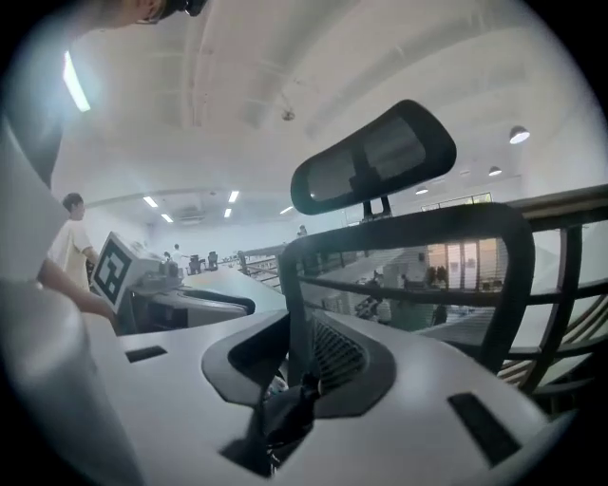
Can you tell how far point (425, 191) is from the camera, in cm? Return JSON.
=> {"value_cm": 463.3}
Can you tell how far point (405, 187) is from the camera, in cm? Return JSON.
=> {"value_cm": 23.0}
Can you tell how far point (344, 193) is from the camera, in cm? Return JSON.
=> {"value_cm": 33.2}
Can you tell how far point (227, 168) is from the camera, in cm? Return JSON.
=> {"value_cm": 247.6}
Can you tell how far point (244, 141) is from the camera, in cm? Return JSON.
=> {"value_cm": 261.0}
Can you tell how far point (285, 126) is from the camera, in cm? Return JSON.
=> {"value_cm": 291.0}
